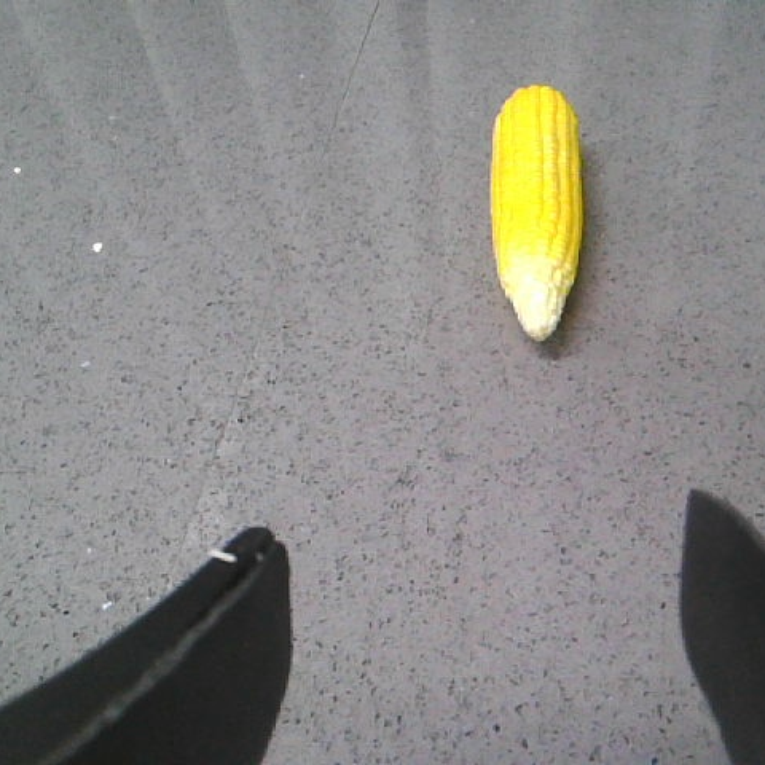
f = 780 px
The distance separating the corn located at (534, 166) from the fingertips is 31.9 centimetres.
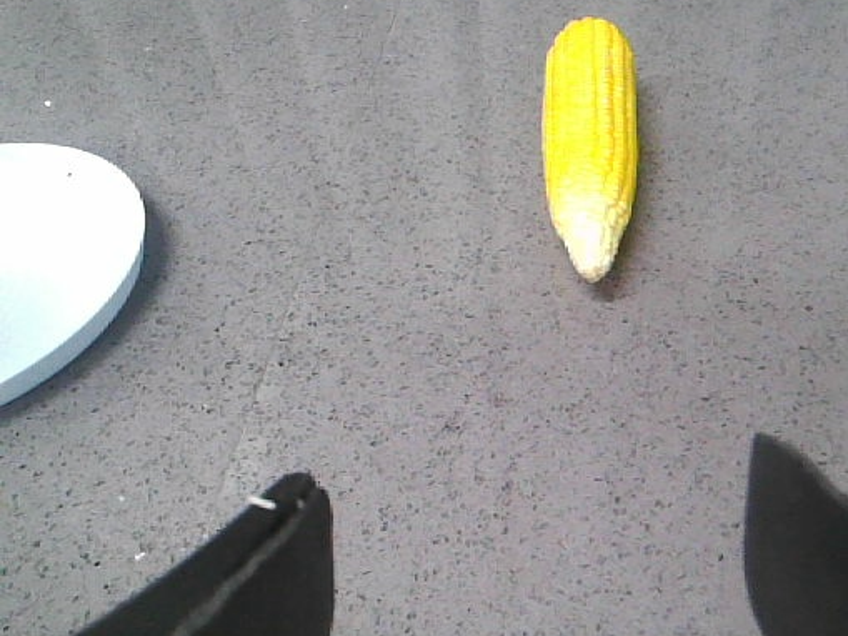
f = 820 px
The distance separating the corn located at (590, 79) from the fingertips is 33.5 centimetres.
